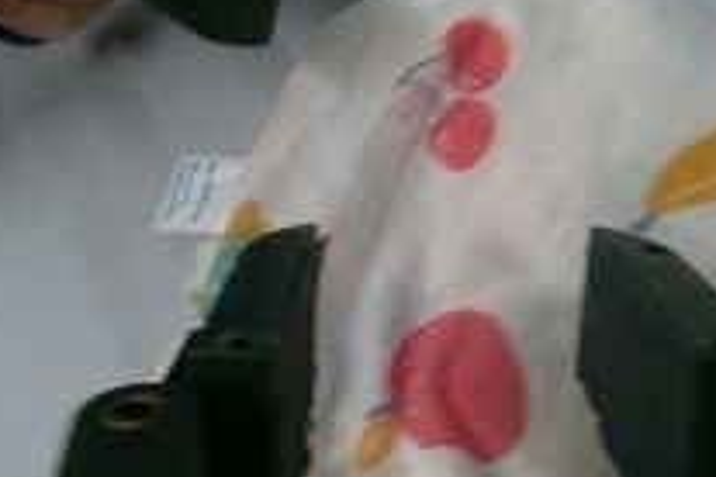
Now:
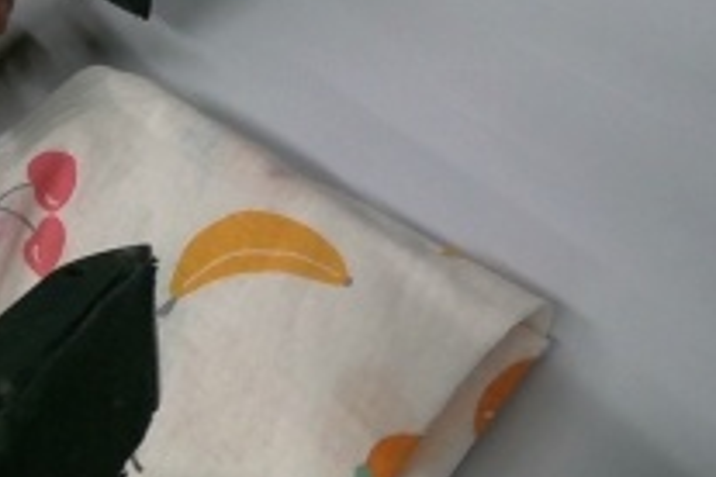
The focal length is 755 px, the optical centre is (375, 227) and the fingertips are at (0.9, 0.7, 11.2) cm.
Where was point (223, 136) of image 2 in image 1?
[713, 21]
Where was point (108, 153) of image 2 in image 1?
[546, 29]
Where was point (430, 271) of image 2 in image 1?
out of view
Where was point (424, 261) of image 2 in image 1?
out of view
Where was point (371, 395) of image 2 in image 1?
out of view
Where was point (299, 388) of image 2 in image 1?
out of view
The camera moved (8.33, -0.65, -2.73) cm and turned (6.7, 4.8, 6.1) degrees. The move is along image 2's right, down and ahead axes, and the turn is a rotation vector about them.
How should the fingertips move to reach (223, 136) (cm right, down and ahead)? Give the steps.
In image 1: (713, 21)
Lens distortion: small
With the camera's turn undone = (713, 21) rotated by (-6.7, -4.8, -6.1) degrees = (614, 89)
Disparity in x = 614 − 223 = 391 px
Pixels from centre = 614 − 375 = 239 px
Depth = (focal length × move right − pixels from centre × move ahead) / disparity = (755 × 8.33 − 239 × (-2.73)) / 391 = (6289.15 − (-652.47)) / 391 = 6941.62 / 391 = 17.8 cm
Right of the camera = (x − centre x) × depth / focal length = (223 − 375) × 17.8 / 755 = -3.6 cm
Down from the camera = (y − centre y) × depth / focal length = (136 − 227) × 17.8 / 755 = -2.1 cm
From the fingertips = (right, down, depth) − fingertips = (-3.6, -2.1, 17.8) − (0.9, 0.7, 11.2) = (-4.5, -2.8, 6.6) cm
Is that point where the fingertips would close? no
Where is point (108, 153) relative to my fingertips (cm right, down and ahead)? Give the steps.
In image 1: (546, 29)
Lens distortion: small
With the camera's turn undone = (546, 29) rotated by (-6.7, -4.8, -6.1) degrees = (461, 110)
Disparity in x = 461 − 108 = 353 px
Pixels from centre = 461 − 375 = 86 px
Depth = (focal length × move right − pixels from centre × move ahead) / disparity = (755 × 8.33 − 86 × (-2.73)) / 353 = (6289.15 − (-234.78)) / 353 = 6523.93 / 353 = 18.5 cm
Right of the camera = (x − centre x) × depth / focal length = (108 − 375) × 18.5 / 755 = -6.5 cm
Down from the camera = (y − centre y) × depth / focal length = (153 − 227) × 18.5 / 755 = -1.8 cm
From the fingertips = (right, down, depth) − fingertips = (-6.5, -1.8, 18.5) − (0.9, 0.7, 11.2) = (-7.4, -2.5, 7.3) cm
Is that point where the fingertips would close? no
